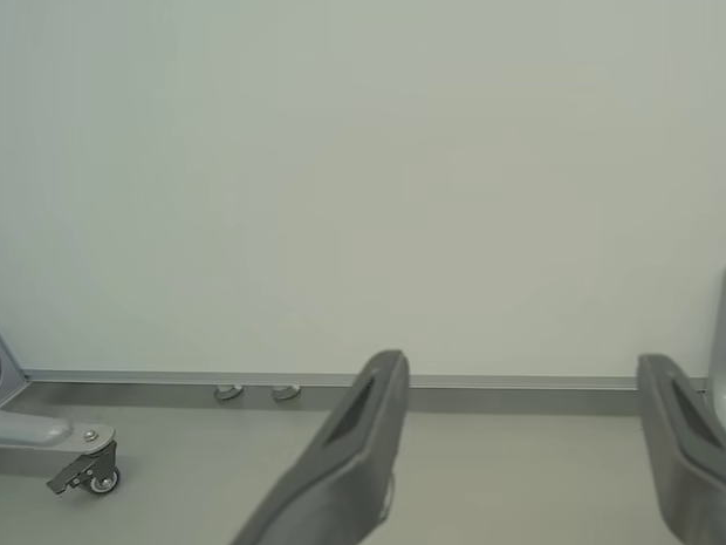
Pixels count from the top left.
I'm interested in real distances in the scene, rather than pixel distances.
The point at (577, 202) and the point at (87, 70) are 49 cm apart.
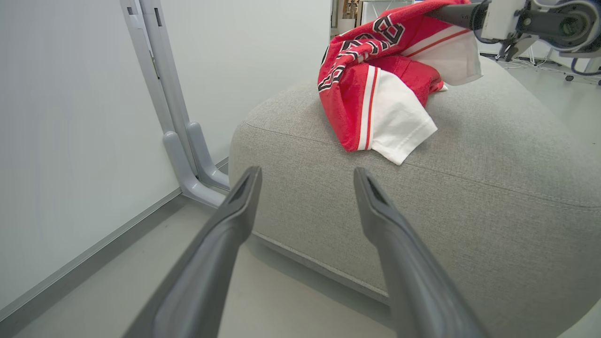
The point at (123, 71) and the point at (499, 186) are 61 cm apart.
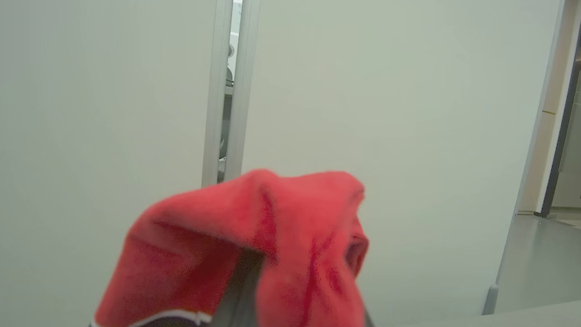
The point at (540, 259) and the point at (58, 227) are 263 cm apart.
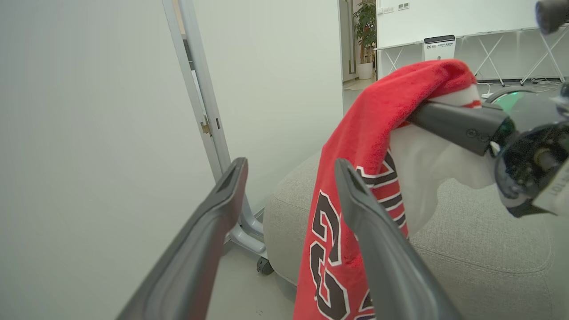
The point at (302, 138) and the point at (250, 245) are 53 cm apart.
